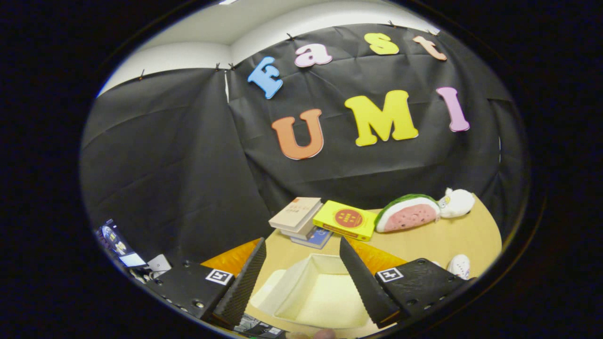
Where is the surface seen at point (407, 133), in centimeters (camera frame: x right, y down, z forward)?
(55.1, -23.9, 66.2)

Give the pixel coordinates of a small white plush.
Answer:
(455,202)

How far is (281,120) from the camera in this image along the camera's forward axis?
92.7cm

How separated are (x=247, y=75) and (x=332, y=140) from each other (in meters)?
0.925

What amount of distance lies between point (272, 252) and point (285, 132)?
0.793 m

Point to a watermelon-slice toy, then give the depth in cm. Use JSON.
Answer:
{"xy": [407, 213], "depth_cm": 48.9}

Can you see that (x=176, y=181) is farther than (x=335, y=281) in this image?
Yes

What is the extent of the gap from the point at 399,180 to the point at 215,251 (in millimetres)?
1235

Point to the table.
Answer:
(470, 236)

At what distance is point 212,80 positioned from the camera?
0.795 m

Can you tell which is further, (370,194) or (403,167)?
(370,194)

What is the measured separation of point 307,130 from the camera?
0.883 m

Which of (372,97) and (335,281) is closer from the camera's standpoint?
(335,281)

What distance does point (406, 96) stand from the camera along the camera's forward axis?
591 millimetres

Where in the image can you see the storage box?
(321,292)

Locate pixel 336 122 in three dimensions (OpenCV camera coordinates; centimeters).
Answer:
(17.1, -32.3, 80.8)

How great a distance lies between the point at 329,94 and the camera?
76.5 cm

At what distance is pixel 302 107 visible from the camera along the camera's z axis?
0.857 m

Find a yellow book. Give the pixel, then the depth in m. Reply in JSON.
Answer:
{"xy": [346, 220], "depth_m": 0.605}

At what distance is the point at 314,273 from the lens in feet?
1.140

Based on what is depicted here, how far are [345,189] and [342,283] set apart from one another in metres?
0.629

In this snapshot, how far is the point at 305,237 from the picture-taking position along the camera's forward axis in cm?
58.9
